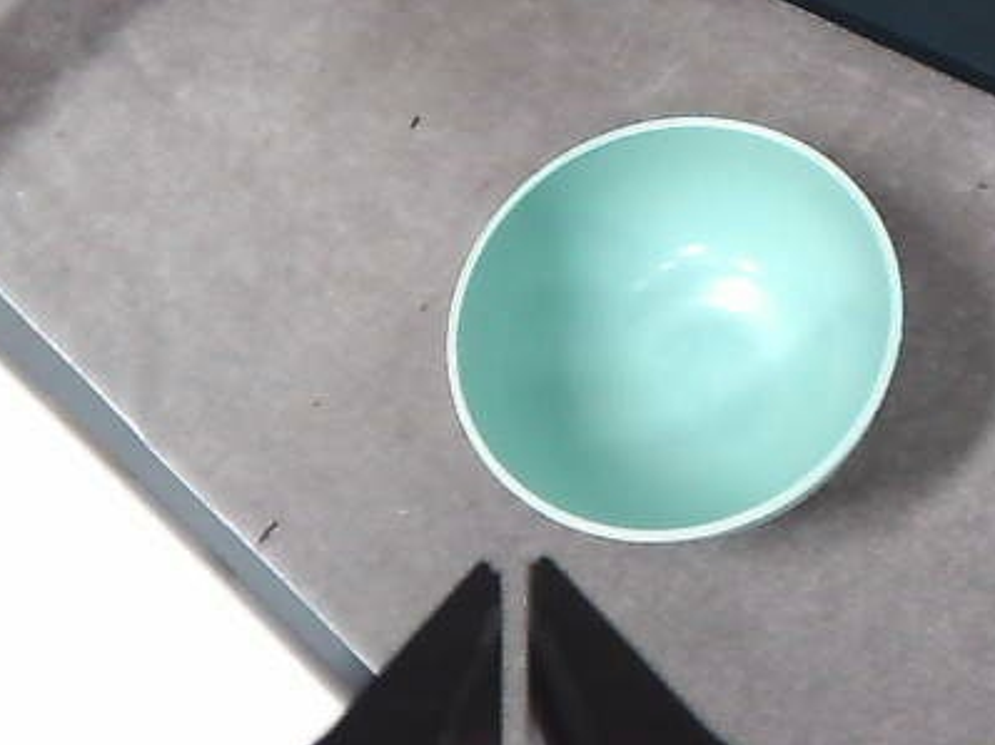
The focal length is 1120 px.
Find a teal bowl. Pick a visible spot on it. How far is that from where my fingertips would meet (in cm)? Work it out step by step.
Where the fingertips would meet: pixel (517, 597), depth ≈ 12.3 cm
Teal bowl: pixel (677, 325), depth ≈ 35.0 cm
Ahead = object depth - fingertip depth = 35.0 - 12.3 = 22.7 cm
Right of the fingertips ≈ 5.2 cm
Down from the fingertips ≈ -3.0 cm
Distance = √(ahead² + right² + down²) = √(22.7² + 5.2² + (-3.0)²) = 23.5 cm
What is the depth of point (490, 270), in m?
0.337
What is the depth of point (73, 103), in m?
0.487
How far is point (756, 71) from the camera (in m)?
0.377
